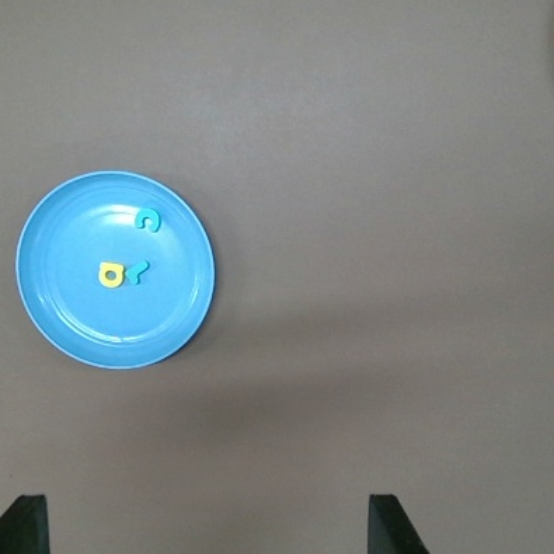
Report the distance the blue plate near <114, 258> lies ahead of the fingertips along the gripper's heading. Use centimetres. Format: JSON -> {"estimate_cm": 39.5}
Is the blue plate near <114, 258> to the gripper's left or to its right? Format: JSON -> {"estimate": "left"}
